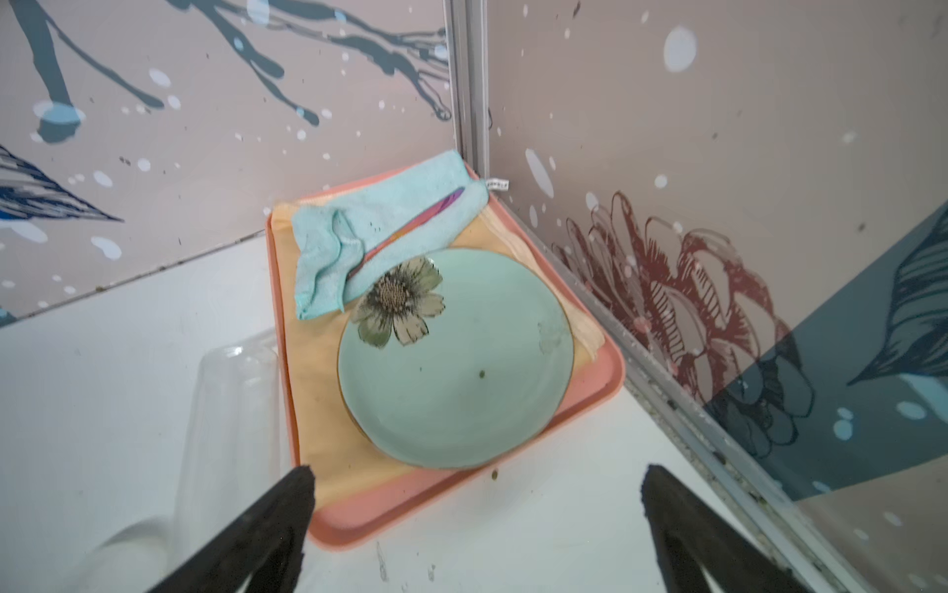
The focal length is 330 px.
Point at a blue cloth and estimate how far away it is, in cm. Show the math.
Pixel: (340, 229)
Edge pixels: (297, 267), (487, 195)
Apparent size = √((487 − 297)² + (267 − 195)²) = 203 px
Actual size ≈ 23.1 cm
Depth = focal length × actual size ÷ apparent size = 330 × 23.1 ÷ 203 = 37.6 cm
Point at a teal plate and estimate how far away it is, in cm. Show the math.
Pixel: (455, 349)
Edge pixels: (351, 413), (558, 301)
Apparent size = √((558 − 351)² + (413 − 301)²) = 235 px
Actual size ≈ 19.4 cm
Depth = focal length × actual size ÷ apparent size = 330 × 19.4 ÷ 235 = 27.2 cm
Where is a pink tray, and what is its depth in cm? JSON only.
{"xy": [343, 524], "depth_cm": 22.5}
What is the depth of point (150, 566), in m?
0.217
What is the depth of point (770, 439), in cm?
27.2
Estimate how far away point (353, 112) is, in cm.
41.8
